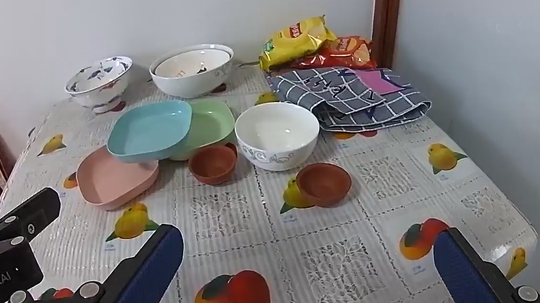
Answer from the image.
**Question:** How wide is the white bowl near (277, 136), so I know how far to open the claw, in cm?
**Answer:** 11.8 cm

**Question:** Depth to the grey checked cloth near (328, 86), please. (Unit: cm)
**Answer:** 57.5 cm

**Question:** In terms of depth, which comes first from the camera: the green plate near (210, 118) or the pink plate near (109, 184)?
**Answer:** the pink plate

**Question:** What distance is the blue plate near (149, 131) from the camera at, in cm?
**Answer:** 44.5 cm

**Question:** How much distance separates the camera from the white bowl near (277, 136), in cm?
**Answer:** 47.2 cm

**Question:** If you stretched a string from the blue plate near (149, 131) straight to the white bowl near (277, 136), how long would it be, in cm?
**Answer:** 21.9 cm

